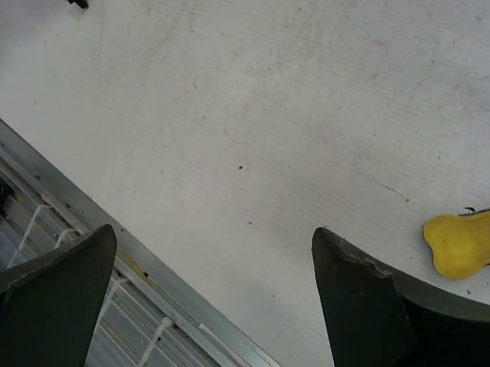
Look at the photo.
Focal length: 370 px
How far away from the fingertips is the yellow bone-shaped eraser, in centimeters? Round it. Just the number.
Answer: 17
